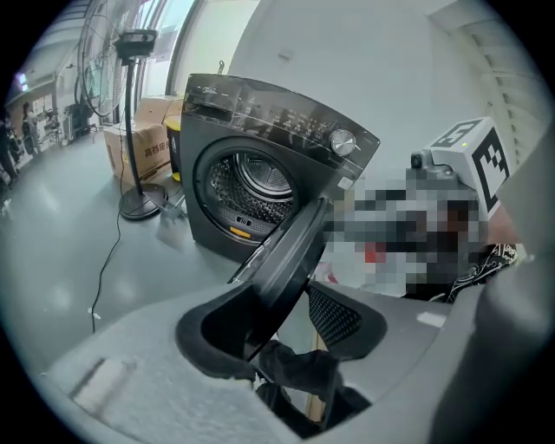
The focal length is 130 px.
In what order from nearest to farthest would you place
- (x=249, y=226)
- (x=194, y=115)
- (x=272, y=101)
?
1. (x=272, y=101)
2. (x=194, y=115)
3. (x=249, y=226)

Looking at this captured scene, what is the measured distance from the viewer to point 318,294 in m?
0.080

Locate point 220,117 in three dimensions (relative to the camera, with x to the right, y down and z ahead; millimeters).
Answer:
(-159, -279, 288)

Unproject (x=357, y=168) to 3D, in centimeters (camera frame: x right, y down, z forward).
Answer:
(22.2, -14.3, 32.4)

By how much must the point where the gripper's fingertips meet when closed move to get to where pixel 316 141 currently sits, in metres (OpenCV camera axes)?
(0.085, -0.248, 0.185)

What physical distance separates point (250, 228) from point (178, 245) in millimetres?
533

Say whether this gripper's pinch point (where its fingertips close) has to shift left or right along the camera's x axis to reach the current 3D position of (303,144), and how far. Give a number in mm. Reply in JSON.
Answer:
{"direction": "right", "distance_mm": 53}

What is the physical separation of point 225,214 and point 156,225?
61.9cm

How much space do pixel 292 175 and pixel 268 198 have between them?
0.252m

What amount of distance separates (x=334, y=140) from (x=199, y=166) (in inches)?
17.52

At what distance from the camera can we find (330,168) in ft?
1.103

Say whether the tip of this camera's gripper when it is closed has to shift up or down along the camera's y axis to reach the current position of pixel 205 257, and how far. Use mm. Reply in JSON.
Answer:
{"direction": "down", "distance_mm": 185}

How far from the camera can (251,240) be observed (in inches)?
24.24

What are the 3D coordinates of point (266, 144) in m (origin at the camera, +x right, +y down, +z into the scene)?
(-0.033, -0.200, 0.322)

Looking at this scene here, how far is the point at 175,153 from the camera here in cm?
84.0

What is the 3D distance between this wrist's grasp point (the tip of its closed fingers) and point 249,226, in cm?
51.3

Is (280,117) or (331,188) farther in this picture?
(331,188)

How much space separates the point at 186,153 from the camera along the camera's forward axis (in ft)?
1.247

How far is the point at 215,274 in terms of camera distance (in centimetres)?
69.9

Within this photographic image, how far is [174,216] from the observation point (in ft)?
2.596

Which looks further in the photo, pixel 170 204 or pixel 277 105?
pixel 170 204

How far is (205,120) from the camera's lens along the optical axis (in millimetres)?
297

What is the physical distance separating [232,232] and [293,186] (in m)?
0.379

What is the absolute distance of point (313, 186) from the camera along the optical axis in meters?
0.385

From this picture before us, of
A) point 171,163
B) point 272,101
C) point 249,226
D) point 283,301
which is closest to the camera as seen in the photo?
point 283,301

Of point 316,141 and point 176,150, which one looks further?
point 176,150

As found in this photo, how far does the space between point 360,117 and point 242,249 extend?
0.697m
